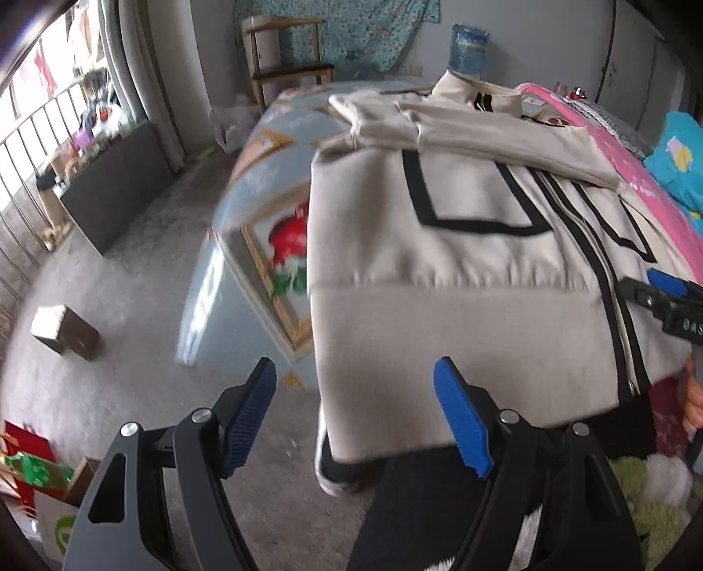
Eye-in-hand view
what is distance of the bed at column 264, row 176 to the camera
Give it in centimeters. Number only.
22.9
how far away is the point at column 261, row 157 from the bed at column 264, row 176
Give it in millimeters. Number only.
50
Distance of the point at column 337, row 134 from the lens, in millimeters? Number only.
277
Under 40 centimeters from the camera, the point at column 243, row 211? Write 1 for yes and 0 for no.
1
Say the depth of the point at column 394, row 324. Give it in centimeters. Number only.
12.9
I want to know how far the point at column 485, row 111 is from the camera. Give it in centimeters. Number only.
34.4
